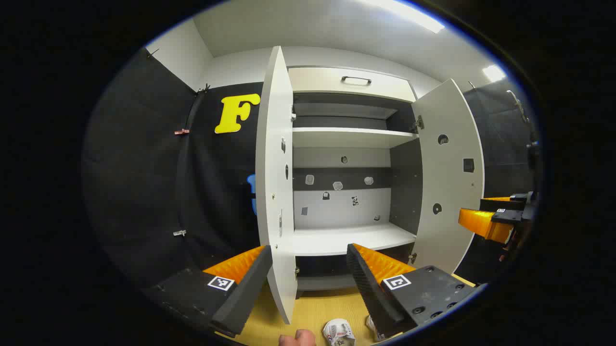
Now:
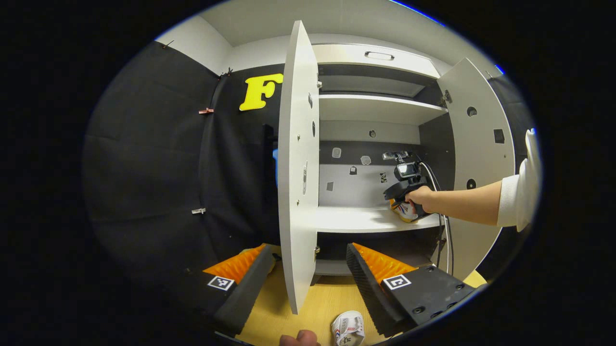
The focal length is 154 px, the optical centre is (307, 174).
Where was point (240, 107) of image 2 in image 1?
[216, 130]
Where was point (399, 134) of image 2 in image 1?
[370, 159]
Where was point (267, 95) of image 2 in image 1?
[243, 117]
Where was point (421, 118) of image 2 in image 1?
[392, 143]
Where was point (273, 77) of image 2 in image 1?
[249, 97]
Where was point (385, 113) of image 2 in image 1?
[357, 141]
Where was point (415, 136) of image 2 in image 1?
[386, 159]
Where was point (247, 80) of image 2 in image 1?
[223, 100]
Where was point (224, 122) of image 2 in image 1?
[199, 144]
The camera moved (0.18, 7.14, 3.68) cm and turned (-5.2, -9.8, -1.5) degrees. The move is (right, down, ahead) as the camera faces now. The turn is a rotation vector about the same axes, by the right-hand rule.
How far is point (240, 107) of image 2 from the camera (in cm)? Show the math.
Same point in image 1: (216, 130)
Lens distortion: too large to triangulate
Estimated depth: about 84.8 cm
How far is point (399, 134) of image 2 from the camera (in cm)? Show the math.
Same point in image 1: (370, 159)
Lens distortion: too large to triangulate
Estimated depth: about 61.5 cm
